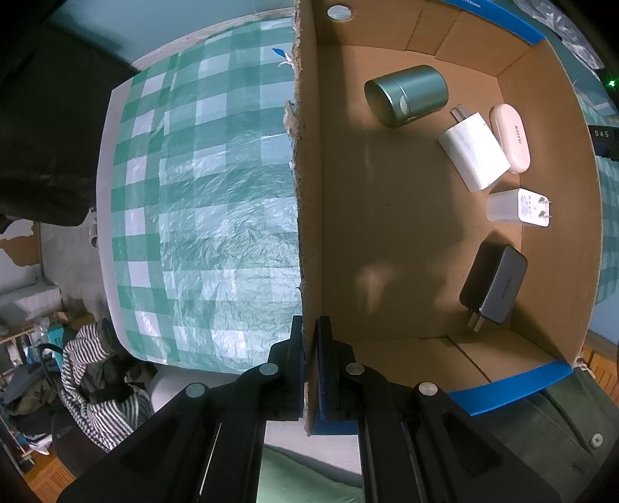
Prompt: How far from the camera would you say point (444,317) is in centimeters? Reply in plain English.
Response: The camera is 19.2 centimetres from point (444,317).

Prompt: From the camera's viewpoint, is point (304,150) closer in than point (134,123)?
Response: yes

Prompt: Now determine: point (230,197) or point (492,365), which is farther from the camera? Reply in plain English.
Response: Looks like point (230,197).

